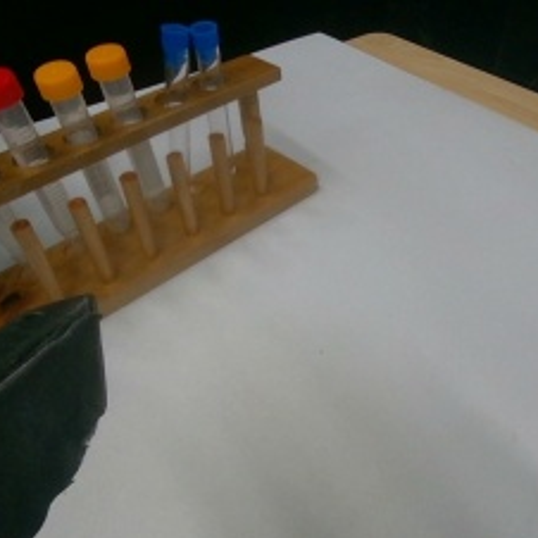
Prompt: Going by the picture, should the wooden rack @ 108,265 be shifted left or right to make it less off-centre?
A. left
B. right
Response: B.

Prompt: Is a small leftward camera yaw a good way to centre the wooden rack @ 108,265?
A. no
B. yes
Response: B.

